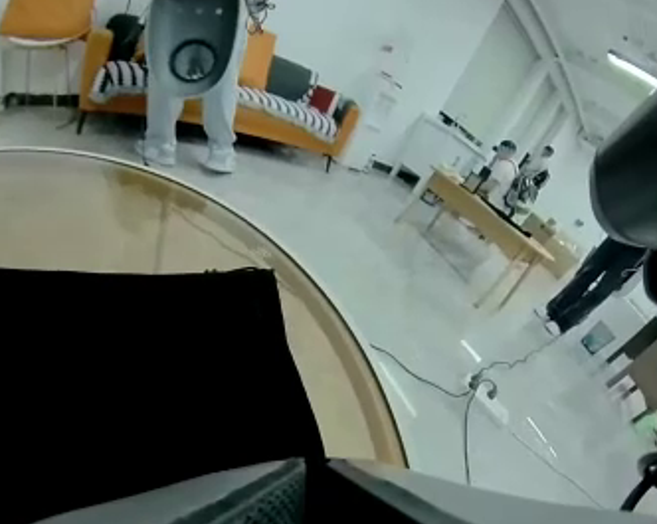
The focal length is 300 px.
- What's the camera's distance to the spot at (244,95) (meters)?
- roughly 1.64 m
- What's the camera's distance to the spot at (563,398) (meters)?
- roughly 1.31 m
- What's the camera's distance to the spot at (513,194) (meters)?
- roughly 2.99 m
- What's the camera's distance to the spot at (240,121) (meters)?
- roughly 1.70 m
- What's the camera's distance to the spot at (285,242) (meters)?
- roughly 1.26 m
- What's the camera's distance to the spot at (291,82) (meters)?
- roughly 2.23 m
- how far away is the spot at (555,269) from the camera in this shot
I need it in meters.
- roughly 4.28 m
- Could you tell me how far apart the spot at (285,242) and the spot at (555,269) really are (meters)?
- roughly 4.93 m
